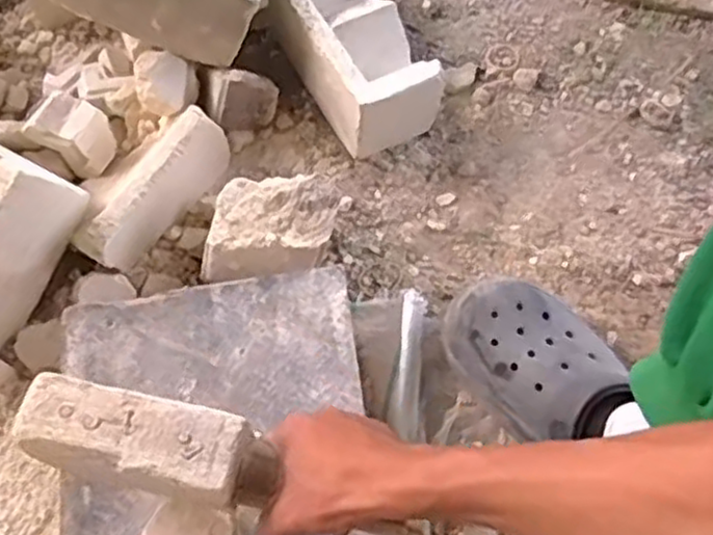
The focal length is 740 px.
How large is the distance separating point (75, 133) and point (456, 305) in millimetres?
400

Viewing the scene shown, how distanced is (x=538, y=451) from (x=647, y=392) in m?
0.153

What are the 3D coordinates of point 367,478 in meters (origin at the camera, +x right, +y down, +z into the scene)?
(0.007, 0.123, 0.439)

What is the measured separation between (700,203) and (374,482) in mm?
509

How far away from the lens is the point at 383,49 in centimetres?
75.7

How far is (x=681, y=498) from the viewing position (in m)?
0.349

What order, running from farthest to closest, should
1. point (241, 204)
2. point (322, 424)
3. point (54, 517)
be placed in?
point (241, 204) > point (54, 517) > point (322, 424)

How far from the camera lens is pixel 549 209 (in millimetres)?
760

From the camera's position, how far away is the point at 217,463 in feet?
1.503

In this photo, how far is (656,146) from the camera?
0.787 m

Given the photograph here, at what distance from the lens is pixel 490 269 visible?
743 millimetres

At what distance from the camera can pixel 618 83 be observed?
2.675 ft

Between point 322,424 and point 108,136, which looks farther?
point 108,136

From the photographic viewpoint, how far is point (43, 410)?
18.22 inches

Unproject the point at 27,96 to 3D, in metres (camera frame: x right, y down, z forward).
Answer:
(-0.360, -0.188, 0.816)

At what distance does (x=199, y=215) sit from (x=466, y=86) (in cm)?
32.1

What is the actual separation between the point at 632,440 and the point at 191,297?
1.291ft

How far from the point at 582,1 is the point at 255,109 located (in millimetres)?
400

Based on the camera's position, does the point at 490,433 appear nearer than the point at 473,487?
No

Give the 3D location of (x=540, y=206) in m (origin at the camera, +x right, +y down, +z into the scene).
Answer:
(0.190, -0.063, 0.762)

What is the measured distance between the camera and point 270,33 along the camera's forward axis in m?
0.873

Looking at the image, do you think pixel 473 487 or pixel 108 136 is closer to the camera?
pixel 473 487

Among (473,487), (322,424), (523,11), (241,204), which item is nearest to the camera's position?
(473,487)
